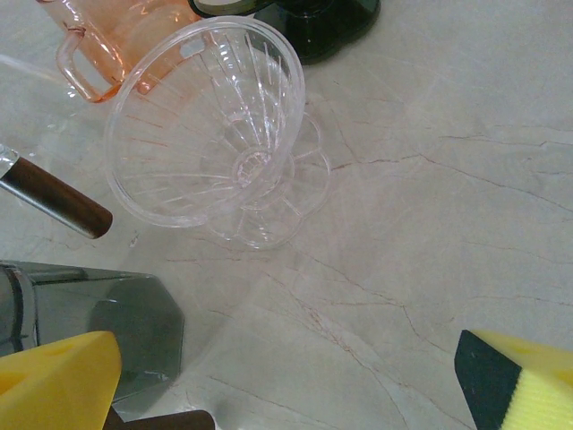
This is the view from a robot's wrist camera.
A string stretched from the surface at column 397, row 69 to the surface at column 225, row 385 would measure 22.2 centimetres.
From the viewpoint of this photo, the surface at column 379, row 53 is 22.9 centimetres away.
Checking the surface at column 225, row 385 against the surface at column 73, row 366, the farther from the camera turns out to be the surface at column 225, row 385.
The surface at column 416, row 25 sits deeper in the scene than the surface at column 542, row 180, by 4.7 centimetres.
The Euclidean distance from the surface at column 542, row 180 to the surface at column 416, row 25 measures 12.4 centimetres.
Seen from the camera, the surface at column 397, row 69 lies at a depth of 22.2 centimetres.
